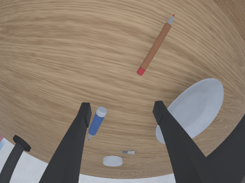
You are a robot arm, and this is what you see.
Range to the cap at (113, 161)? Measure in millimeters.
approx. 240 mm
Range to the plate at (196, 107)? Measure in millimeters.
approx. 174 mm
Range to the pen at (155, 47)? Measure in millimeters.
approx. 112 mm
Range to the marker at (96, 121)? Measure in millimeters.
approx. 156 mm
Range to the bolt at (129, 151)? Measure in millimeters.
approx. 228 mm
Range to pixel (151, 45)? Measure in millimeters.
approx. 118 mm
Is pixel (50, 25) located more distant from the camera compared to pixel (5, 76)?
no
